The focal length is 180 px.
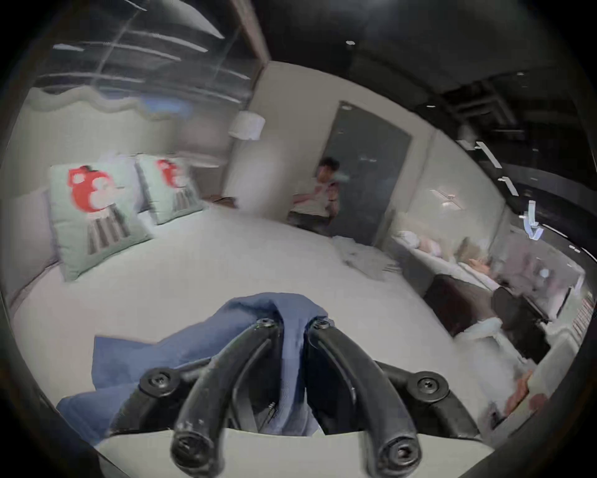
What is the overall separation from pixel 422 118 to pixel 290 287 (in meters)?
3.714

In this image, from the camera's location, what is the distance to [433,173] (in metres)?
2.594

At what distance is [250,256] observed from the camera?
0.731 meters

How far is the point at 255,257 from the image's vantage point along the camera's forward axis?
2.424ft

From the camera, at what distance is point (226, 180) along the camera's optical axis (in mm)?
2643

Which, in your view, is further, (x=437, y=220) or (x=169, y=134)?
(x=437, y=220)

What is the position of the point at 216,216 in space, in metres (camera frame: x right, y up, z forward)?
(-0.515, 0.139, 1.021)

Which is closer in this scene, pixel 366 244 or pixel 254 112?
pixel 254 112

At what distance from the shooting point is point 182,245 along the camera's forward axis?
62.2cm

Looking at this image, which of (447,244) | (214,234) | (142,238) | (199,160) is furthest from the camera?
(447,244)

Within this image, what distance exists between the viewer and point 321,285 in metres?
0.696

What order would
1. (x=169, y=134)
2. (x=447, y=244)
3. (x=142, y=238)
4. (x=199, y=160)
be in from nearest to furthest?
(x=142, y=238) < (x=169, y=134) < (x=199, y=160) < (x=447, y=244)

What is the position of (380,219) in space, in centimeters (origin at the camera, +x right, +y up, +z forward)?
(147.4, 34.0, 296.3)

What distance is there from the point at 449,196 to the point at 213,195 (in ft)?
13.788

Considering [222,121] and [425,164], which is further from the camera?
[425,164]

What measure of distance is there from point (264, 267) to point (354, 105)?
2955 mm

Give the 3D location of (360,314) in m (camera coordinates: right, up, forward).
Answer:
(0.226, -0.280, 0.589)

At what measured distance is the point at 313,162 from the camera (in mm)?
2611

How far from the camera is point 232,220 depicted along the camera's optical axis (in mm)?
1048

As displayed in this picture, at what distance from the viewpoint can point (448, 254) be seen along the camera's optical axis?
2.599 meters

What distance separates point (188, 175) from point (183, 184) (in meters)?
0.117

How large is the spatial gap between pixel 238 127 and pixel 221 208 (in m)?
1.198

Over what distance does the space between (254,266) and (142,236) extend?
480 millimetres
